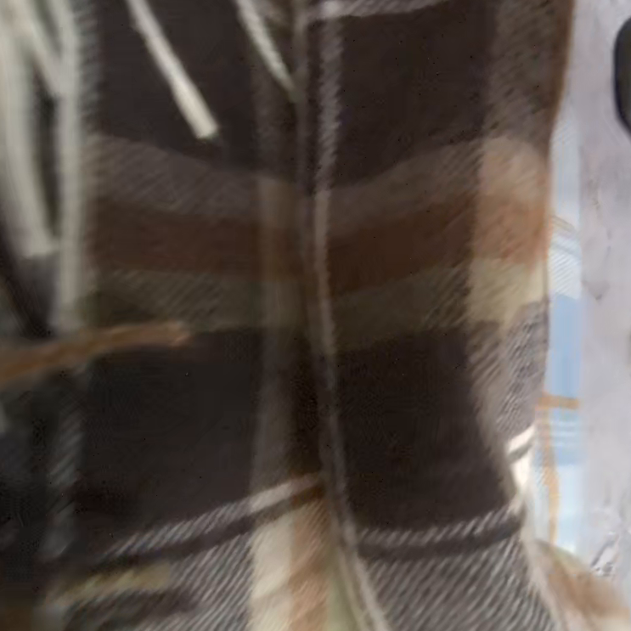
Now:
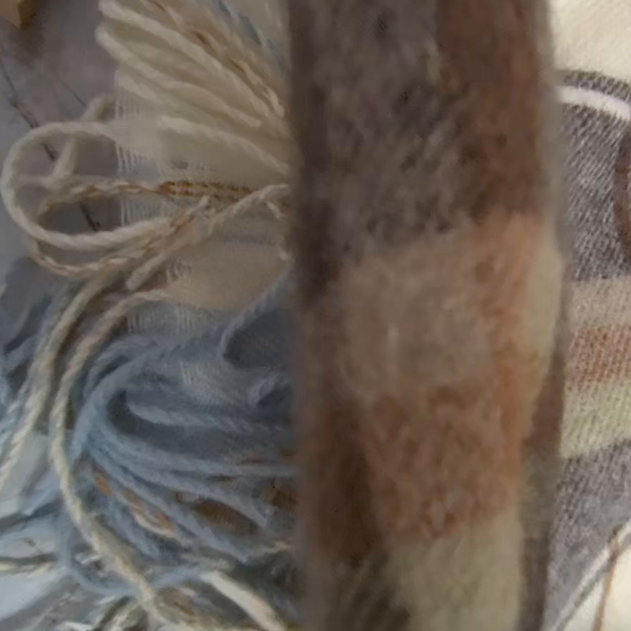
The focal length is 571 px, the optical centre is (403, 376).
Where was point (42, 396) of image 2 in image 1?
out of view
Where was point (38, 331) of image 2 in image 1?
out of view
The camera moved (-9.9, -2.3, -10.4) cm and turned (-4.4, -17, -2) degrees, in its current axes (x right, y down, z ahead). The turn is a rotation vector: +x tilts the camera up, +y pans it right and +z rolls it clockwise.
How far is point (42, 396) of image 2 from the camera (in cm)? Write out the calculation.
In image 1: out of view, so can't triangulate
Depth ≈ 16.5 cm
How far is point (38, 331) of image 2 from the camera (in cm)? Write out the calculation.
In image 1: out of view, so can't triangulate
Depth ≈ 16.4 cm
